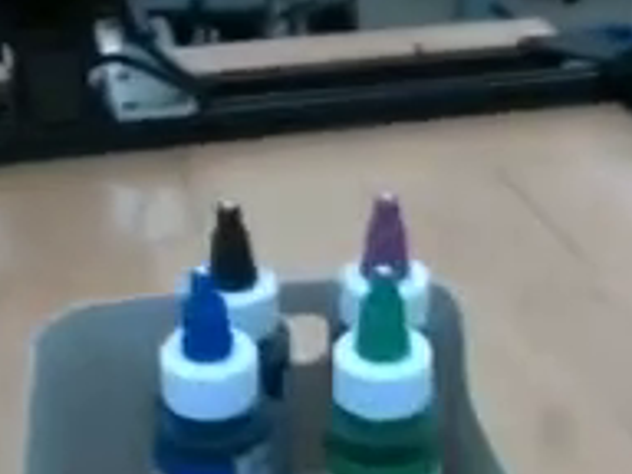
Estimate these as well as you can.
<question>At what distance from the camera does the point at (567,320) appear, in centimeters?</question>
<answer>Maybe 48.8 centimeters.</answer>
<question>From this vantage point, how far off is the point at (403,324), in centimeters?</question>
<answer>Its depth is about 28.7 centimeters.</answer>
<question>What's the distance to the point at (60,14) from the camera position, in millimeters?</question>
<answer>I'd say 623 millimeters.</answer>
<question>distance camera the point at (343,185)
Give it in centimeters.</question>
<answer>About 61.2 centimeters from the camera.</answer>
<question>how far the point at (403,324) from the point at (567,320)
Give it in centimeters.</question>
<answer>approx 22.2 centimeters</answer>
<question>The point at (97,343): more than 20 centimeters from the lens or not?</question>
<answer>Yes.</answer>
